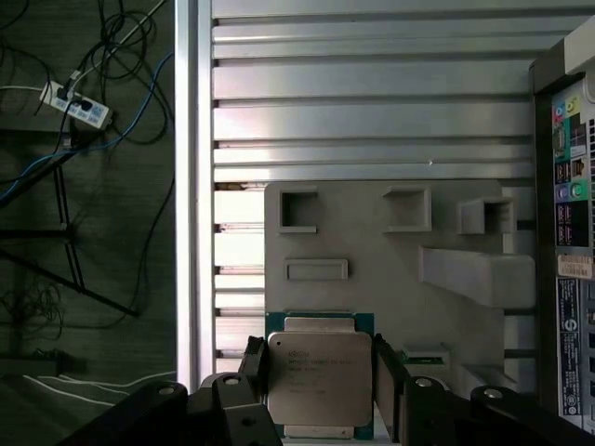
Compare the depth of the ribbed metal table at (372,92) and the spot at pixel (112,420). Which is farther?
ribbed metal table at (372,92)
How far away does the spot at pixel (75,117) sit from the point where this was shot? Answer in cm. No need to be exact. Number only.
119
In this photo, does the grey fixture plate at (372,231) lie less than 80 centimeters from the point the shot was taken from?
Yes.
From the camera's point of view, how much farther is the spot at pixel (350,27) than the cpu at (321,386)? Answer in cm. No need to be exact. Number only.
20
